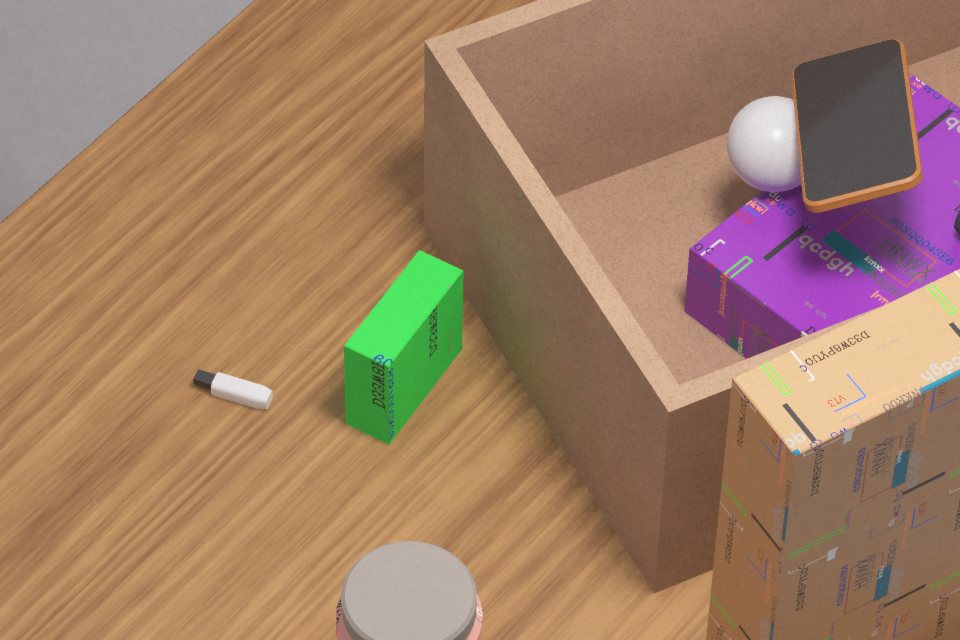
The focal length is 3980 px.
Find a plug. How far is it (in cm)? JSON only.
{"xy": [234, 389], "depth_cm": 234.0}
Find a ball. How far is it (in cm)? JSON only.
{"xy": [766, 144], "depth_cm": 233.1}
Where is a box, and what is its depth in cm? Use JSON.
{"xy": [403, 347], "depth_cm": 228.1}
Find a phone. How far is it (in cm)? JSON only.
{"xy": [855, 126], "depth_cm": 229.9}
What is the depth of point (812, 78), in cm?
235.0
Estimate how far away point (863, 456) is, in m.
2.024
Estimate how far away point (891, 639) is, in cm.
218.9
